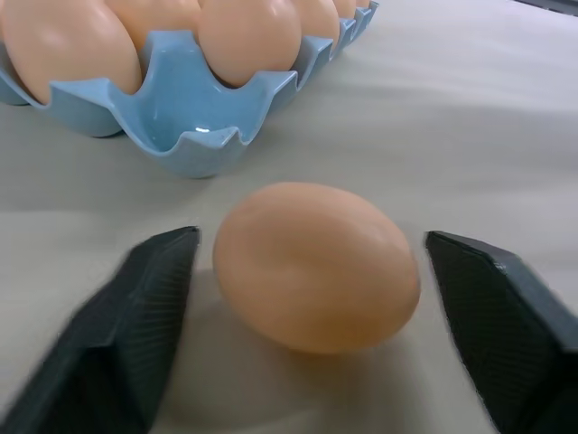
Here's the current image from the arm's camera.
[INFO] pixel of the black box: Not in the image.
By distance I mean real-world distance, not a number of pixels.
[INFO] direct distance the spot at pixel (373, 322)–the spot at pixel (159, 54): 0.13 m.
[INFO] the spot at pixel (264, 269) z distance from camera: 0.08 m.
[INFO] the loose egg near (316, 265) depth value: 0.08 m.
